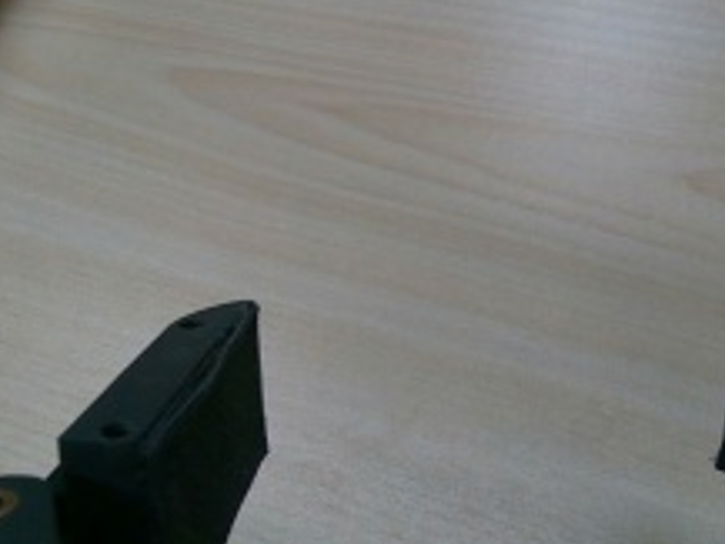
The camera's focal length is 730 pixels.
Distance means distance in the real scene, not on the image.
Q: The point at (542, 328) from the point at (295, 78), distance? A rough figure will do.
A: 11 centimetres
Q: Assess if the point at (593, 138) is at a larger distance from the camera than the point at (295, 78). (Y/N)
A: N
Q: Tell me how far into the scene the point at (332, 285) sits, measured from the camera. A rough figure will do.
A: 16 centimetres
Q: Is it the point at (25, 442) or the point at (268, 238) that's closer to the camera?
A: the point at (25, 442)
Q: At what distance from the camera does the point at (402, 468) appear? A rough figure will do.
A: 14 centimetres
